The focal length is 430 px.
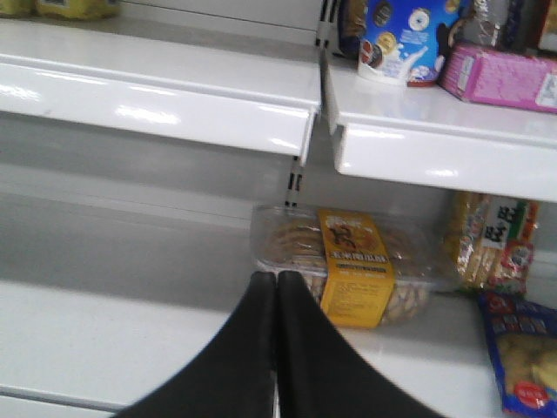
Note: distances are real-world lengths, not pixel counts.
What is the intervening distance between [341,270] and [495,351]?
197 mm

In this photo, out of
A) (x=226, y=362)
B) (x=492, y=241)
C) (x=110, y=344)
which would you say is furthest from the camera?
(x=492, y=241)

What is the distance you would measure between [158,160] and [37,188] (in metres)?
0.212

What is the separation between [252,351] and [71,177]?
0.700 m

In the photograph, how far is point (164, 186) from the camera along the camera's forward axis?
0.689 m

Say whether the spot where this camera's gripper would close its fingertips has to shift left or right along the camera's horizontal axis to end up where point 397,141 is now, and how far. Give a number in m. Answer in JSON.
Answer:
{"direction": "right", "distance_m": 0.065}

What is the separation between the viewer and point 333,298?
479 mm

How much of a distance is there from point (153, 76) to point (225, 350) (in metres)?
0.226

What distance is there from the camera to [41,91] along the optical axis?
0.860ft

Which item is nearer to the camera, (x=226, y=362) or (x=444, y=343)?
(x=226, y=362)

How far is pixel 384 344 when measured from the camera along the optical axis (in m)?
0.496

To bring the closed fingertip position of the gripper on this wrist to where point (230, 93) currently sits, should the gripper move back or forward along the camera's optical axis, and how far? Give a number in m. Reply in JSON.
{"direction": "forward", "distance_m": 0.143}

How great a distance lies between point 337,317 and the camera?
1.645ft

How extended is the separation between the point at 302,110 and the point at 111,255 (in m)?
0.440

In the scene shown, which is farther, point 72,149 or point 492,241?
point 72,149

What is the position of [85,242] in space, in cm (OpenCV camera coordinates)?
(-27.4, 7.0, 61.9)

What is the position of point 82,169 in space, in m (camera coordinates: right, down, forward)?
(-0.310, -0.038, 0.688)

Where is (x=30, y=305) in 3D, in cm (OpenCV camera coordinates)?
(-28.2, 12.7, 49.5)

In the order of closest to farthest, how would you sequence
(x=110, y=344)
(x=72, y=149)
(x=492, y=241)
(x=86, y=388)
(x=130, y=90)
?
(x=130, y=90)
(x=86, y=388)
(x=110, y=344)
(x=492, y=241)
(x=72, y=149)

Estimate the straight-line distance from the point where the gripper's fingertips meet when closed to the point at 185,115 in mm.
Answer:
169

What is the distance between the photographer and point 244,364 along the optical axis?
0.073 m

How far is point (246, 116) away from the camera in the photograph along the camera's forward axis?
25.9cm

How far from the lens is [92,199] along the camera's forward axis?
27.79 inches

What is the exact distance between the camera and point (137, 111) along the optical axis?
0.856ft

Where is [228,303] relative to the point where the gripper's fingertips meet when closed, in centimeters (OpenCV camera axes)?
(-6.2, 10.6, 41.4)

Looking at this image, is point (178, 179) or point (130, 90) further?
point (178, 179)

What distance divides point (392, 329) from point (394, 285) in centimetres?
8.1
